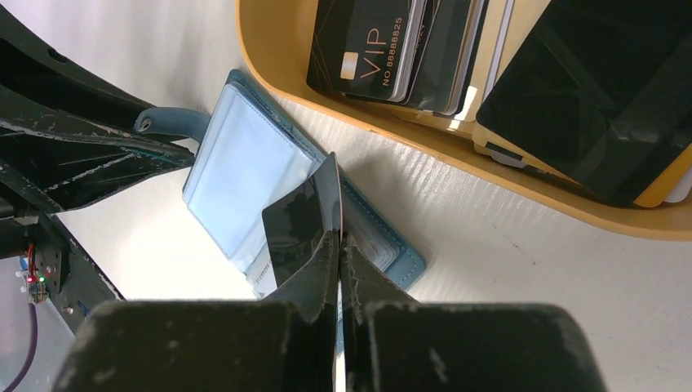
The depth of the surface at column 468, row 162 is 10.8 centimeters.
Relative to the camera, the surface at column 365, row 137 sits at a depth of 17.3 centimeters.
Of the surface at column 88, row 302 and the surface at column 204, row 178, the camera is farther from the surface at column 88, row 302.
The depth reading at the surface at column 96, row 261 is 36.6 centimeters.
